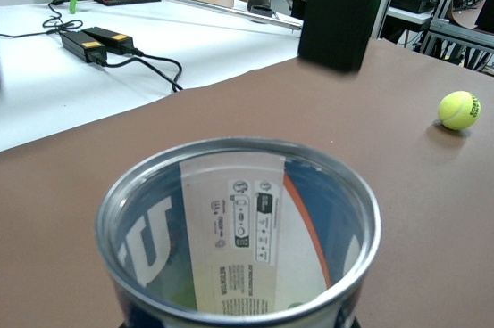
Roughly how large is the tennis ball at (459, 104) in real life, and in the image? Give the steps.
Physical size: about 6.8 cm
Edge pixels: (459, 91), (459, 129)
Apparent size = 129 - 91 = 38 px
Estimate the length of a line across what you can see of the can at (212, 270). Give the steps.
Physical size: about 7.5 cm
Edge pixels: (108, 270), (365, 270)
Apparent size = 365 - 108 = 257 px
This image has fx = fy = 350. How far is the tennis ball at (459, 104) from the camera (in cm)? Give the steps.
Distance from the camera = focal length * physical size / apparent size = 350 * 6.8 / 38 = 62.6 cm
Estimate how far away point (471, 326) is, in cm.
31.8
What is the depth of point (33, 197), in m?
0.376
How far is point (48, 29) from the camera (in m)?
0.801
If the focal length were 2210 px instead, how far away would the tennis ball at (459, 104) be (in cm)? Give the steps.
Distance from the camera = focal length * physical size / apparent size = 2210 * 6.8 / 38 = 395.5 cm
